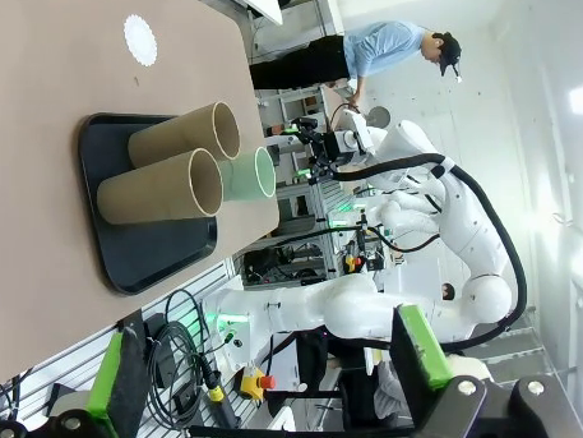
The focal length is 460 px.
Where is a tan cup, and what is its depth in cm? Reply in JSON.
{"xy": [177, 187], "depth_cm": 54.9}
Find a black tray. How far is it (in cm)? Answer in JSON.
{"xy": [144, 253], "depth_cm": 69.4}
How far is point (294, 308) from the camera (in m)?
1.081
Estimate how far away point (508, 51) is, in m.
4.082
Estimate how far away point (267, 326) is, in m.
1.127
